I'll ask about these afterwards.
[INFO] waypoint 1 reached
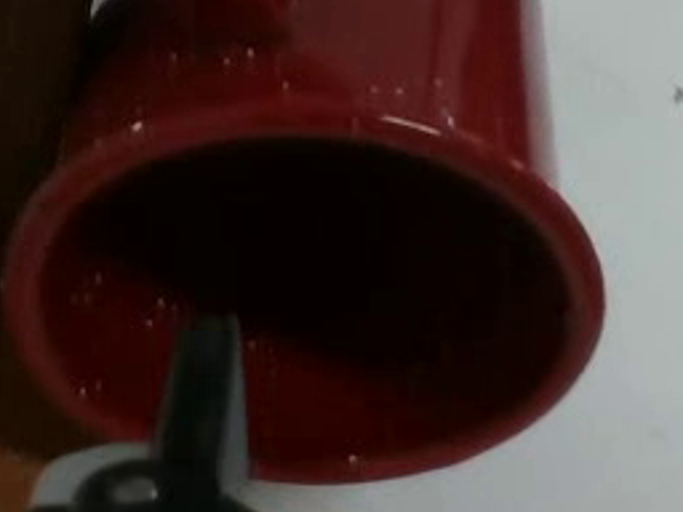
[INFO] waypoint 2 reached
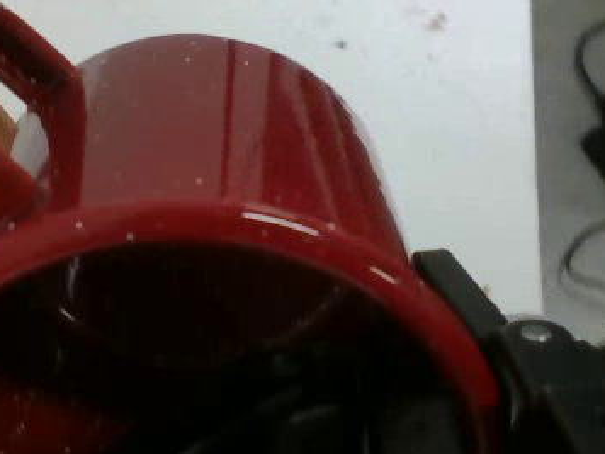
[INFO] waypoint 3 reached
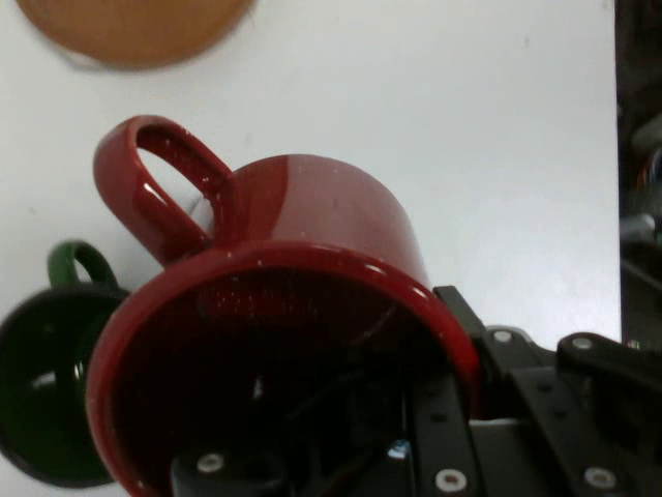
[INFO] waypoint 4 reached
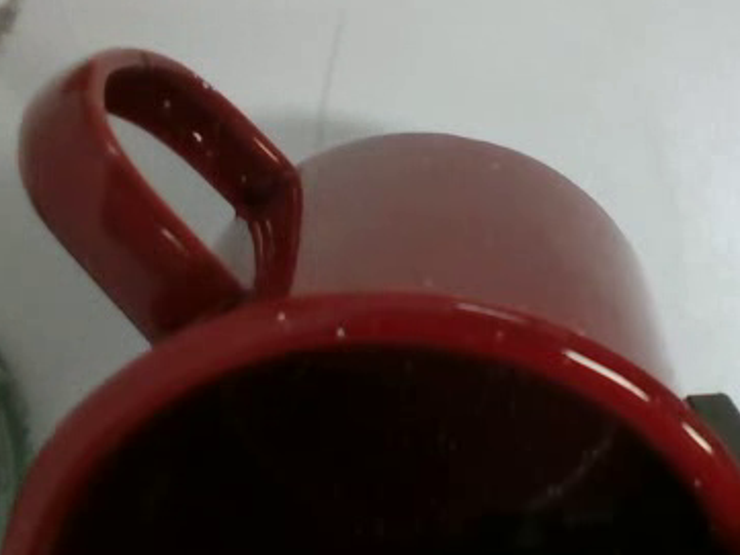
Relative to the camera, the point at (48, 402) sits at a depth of 11.2 inches.
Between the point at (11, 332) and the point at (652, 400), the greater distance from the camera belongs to the point at (11, 332).
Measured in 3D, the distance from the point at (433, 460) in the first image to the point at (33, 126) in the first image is 3.7 inches.
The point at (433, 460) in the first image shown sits 11.7 inches from the camera.
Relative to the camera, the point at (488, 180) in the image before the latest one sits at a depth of 14.0 inches.
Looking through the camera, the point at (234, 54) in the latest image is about 10.9 inches away.
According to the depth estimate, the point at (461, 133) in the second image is 17.2 inches from the camera.
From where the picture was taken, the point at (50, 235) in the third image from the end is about 5.0 inches away.
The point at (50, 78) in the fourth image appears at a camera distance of 10.8 inches.
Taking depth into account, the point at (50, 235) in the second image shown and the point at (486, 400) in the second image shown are 2.5 inches apart.
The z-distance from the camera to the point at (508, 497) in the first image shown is 14.0 inches.
